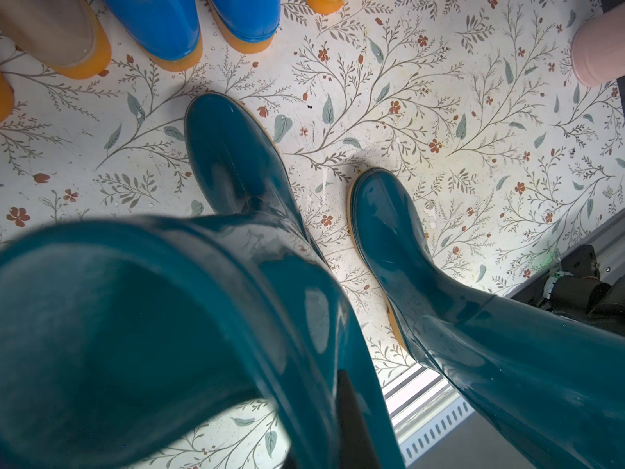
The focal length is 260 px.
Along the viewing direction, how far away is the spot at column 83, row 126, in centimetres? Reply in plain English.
That's 26.5 cm.
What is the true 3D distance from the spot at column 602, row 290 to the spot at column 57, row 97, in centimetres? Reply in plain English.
~68.5 cm
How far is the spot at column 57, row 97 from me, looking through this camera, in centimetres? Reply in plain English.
25.9 cm, roughly.
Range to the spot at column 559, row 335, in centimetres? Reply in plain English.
Depth: 14.8 cm.
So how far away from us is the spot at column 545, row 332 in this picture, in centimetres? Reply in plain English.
I'd estimate 15.5 cm.
